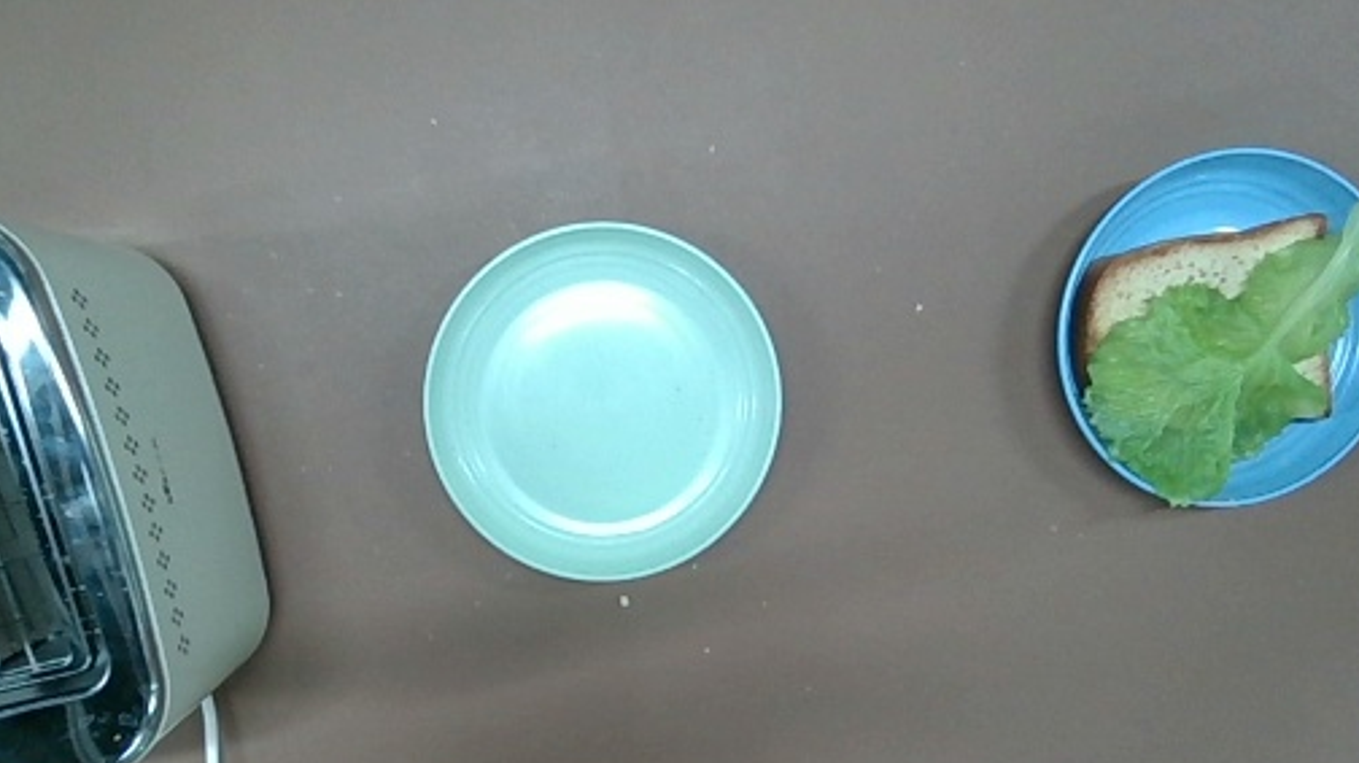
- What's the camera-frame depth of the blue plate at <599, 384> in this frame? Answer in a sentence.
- From the viewpoint of this photo, the blue plate at <599, 384> is 593 mm away.
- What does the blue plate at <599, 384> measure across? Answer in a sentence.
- Edge to edge, the blue plate at <599, 384> spans 198 mm.
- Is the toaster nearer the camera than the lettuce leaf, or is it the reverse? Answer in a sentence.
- Checking the toaster against the lettuce leaf, the one with less depth is the toaster.
